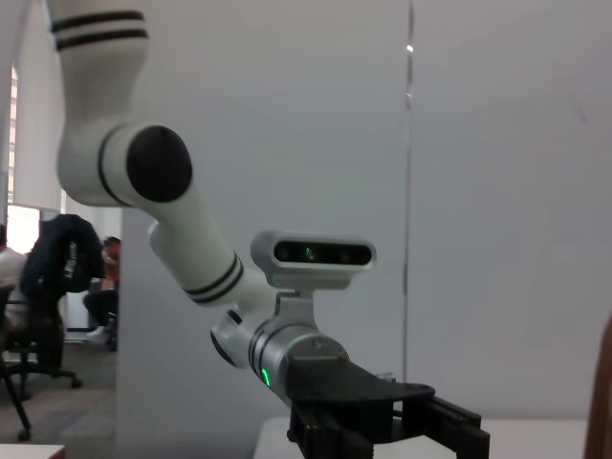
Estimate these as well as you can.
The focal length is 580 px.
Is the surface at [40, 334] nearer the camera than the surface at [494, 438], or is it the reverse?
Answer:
the surface at [494, 438]
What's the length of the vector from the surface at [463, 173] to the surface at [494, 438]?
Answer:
roughly 347 millimetres
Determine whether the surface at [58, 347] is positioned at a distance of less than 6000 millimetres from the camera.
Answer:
yes
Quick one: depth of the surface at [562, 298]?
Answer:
roughly 797 millimetres
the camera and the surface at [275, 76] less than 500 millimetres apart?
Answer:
no
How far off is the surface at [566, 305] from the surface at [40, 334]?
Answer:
roughly 2954 millimetres
